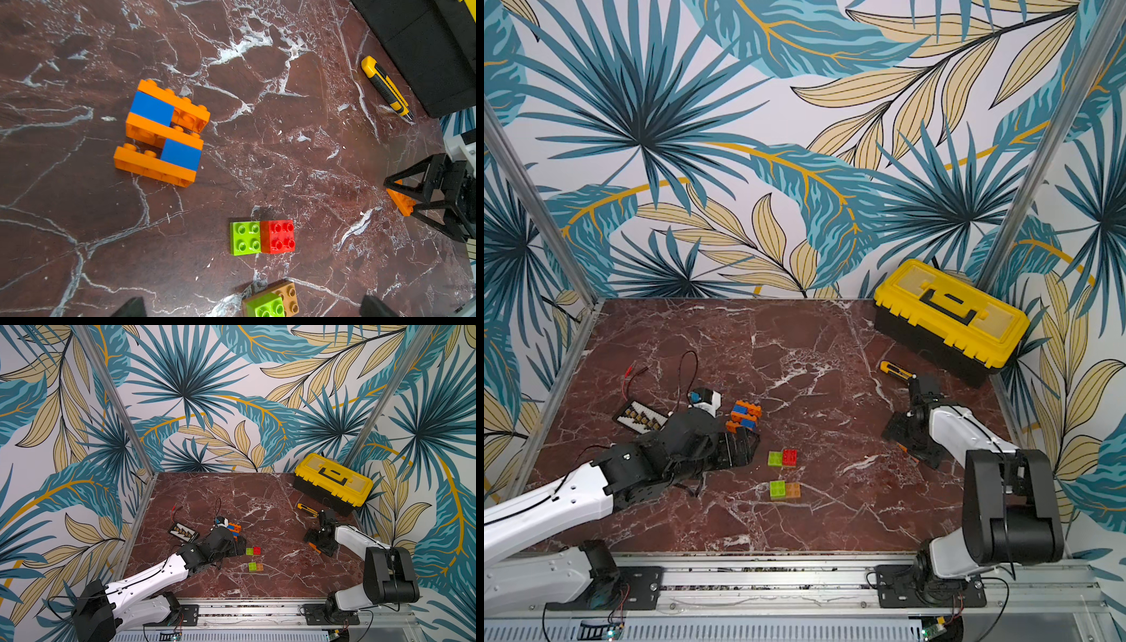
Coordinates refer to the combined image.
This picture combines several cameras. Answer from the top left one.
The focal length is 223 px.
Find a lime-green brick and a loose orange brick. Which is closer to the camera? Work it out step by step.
Lime-green brick: pixel (244, 238), depth ≈ 23.5 cm
Loose orange brick: pixel (402, 202), depth ≈ 39.0 cm
Compare the depths: 23.5 < 39.0
Closer: lime-green brick
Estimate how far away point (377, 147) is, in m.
0.40
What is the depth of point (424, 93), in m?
0.49
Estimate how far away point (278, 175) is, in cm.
28.3
